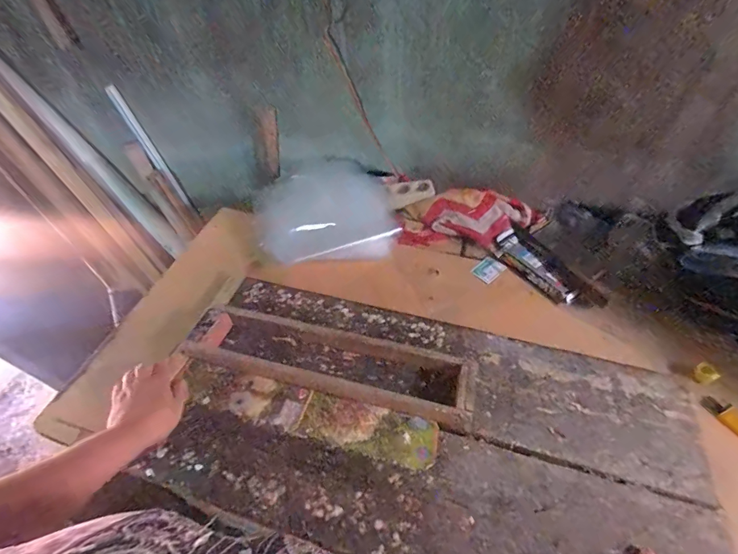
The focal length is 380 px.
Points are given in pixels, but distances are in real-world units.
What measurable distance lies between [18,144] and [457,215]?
1.201m

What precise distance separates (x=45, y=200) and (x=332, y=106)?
104.0cm

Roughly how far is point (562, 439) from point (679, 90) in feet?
1.960

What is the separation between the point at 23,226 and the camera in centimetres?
137.1

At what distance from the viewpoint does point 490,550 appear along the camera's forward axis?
0.427m

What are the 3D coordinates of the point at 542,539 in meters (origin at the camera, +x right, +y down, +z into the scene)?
(0.198, 0.300, 0.432)

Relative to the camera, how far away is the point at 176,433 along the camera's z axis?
513 millimetres

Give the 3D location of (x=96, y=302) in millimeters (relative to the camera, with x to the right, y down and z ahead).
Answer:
(-1216, 113, 1689)

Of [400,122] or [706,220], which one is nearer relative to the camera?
[706,220]

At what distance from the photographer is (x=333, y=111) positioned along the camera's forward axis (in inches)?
37.17

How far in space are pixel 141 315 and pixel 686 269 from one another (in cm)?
95.0

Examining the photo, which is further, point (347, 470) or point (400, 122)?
point (400, 122)

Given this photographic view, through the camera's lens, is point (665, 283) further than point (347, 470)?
Yes

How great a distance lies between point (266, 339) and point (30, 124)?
936 millimetres

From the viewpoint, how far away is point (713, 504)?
0.444 metres

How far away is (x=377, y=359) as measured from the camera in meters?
0.577

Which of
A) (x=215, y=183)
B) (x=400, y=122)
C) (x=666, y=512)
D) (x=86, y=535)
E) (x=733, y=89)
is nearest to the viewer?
(x=86, y=535)

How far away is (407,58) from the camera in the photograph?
73.3cm

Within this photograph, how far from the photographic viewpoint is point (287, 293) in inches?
27.02

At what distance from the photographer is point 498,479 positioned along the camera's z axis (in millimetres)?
472

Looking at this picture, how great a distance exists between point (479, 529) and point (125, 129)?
3.822 feet

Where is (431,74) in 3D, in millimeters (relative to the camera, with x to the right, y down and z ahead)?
(124, -401, 749)

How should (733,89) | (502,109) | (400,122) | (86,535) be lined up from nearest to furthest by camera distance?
(86,535) < (733,89) < (502,109) < (400,122)
